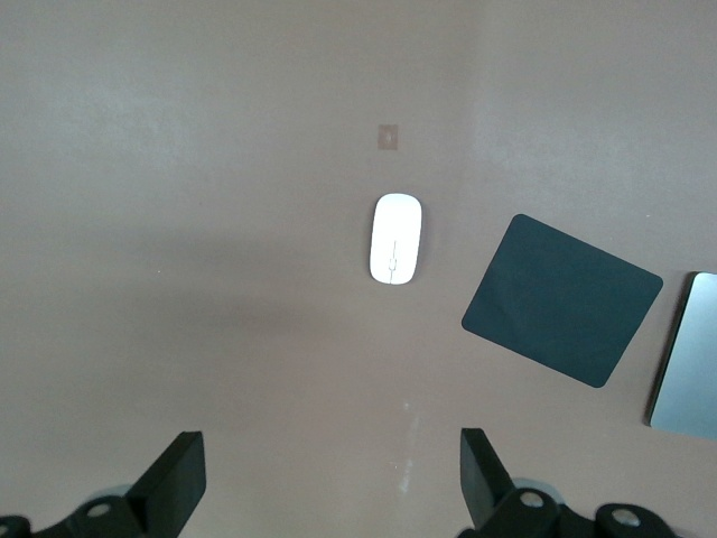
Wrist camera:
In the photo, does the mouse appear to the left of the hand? No
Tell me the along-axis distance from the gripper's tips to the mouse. 378 millimetres forward.
